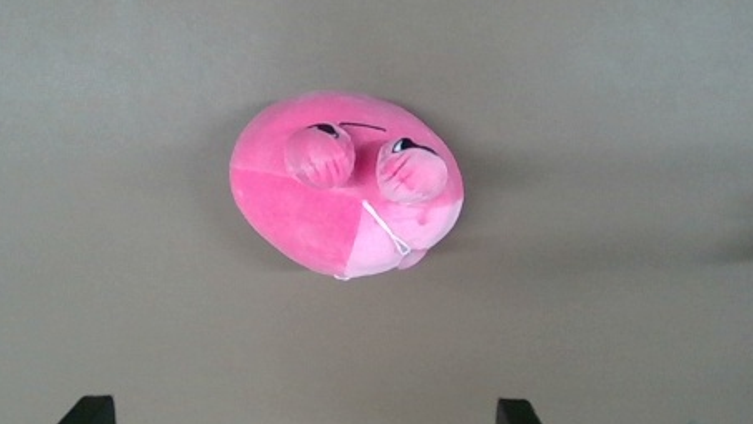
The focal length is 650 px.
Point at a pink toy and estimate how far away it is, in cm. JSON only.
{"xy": [346, 182], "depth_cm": 45.9}
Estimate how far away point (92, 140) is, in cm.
59.9
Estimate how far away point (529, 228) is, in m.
0.616
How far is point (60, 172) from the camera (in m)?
0.602
